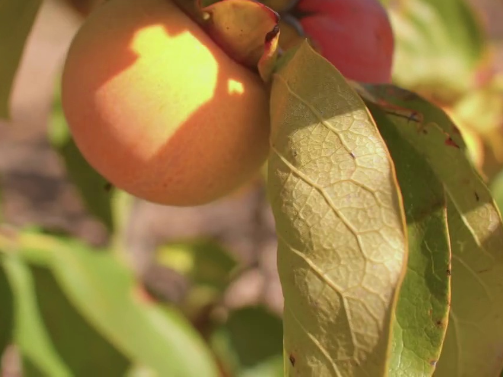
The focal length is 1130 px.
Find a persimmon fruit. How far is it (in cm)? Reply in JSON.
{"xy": [162, 103], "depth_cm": 31.9}
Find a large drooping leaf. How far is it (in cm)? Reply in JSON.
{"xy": [334, 223], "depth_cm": 29.2}
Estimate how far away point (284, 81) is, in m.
0.311
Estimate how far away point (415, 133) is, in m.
0.327
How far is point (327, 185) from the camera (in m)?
0.296
